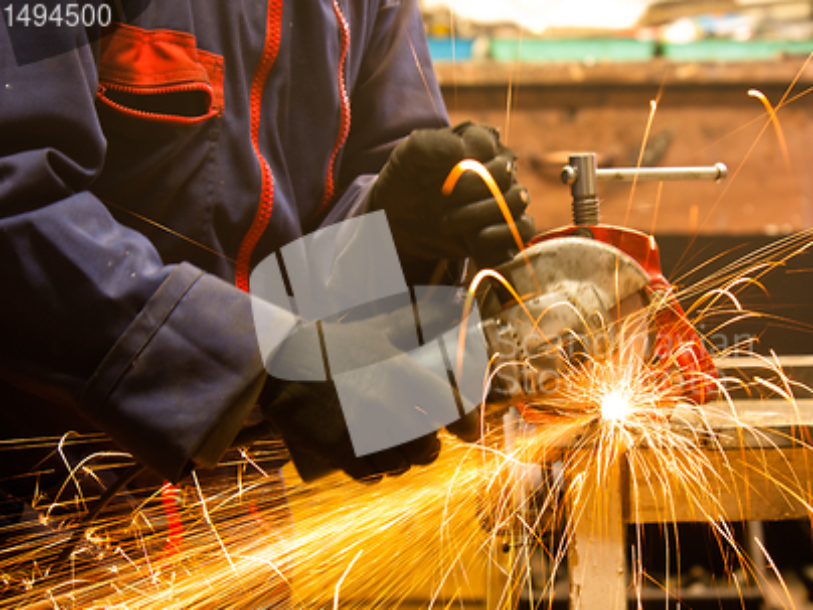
**Question:** Which one is more in the foreground, the point at [49, 3] or the jacket zipper seen at [157, 91]?
**Answer:** The point at [49, 3].

**Question:** Which is at less depth: the point at [35, 512] or the black work glove seen at [373, 395]?
**Answer:** The black work glove seen at [373, 395].

**Question:** Compute the depth of the point at [578, 407] in camera coordinates. Roughly is fine. Write numbers in words.
**Answer:** Ninety-nine centimetres.

**Question:** Does the jacket pocket sit beyond the 50 centimetres mark from the camera?
**Answer:** Yes.

